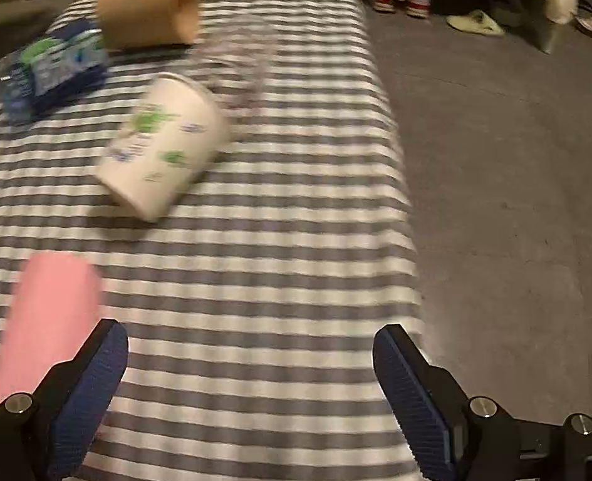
How much distance separates the camera from the surface at column 508, row 74, in centimeters? Answer in JSON.
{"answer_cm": 115.2}
Please determine whether the surface at column 467, row 201 is closer to the camera than the surface at column 252, row 377. Answer in JSON.
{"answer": false}
Tell me the distance from the camera to the surface at column 180, row 61. Report lengths in centimeters. Answer in JSON.
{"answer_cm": 33.6}
Compute the depth of the surface at column 197, row 189 in camera coordinates. Report lengths in centimeters. Answer in JSON.
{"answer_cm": 26.6}
What's the as-the-crow-flies distance from the surface at column 113, row 65 to the surface at column 467, row 201, in centimeters? Answer in JSON.
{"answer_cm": 83.7}
